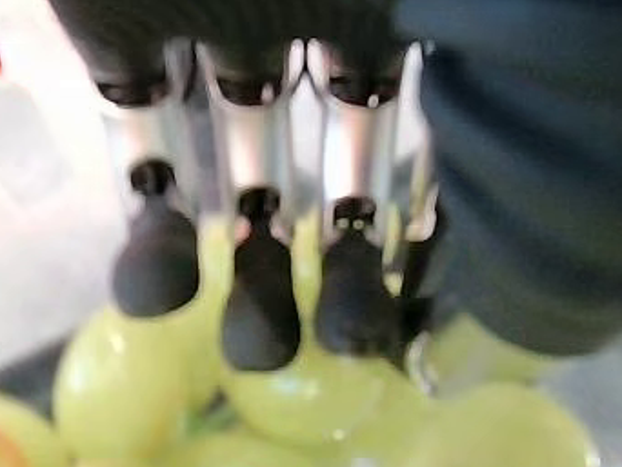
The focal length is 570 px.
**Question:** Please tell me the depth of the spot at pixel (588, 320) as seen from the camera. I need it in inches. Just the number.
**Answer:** 2.6

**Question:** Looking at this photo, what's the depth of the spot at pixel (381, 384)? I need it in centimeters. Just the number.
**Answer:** 9.7

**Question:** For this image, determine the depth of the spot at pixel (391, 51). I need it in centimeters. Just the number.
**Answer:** 10.3

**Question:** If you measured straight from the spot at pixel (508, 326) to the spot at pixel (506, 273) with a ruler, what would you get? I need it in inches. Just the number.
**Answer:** 0.5

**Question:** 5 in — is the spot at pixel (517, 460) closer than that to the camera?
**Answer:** Yes.

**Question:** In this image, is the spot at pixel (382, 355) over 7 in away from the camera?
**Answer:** No.

